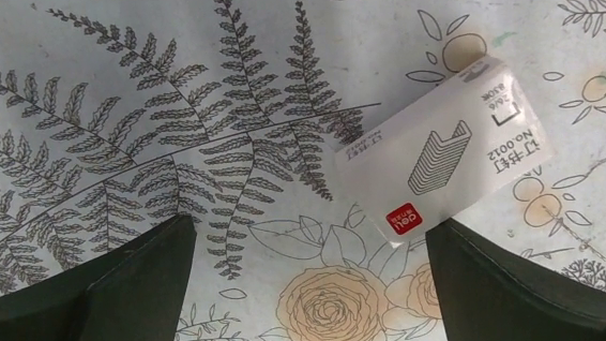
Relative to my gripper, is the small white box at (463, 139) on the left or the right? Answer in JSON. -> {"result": "right"}
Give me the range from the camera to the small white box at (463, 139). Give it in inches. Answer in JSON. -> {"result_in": 5.0}
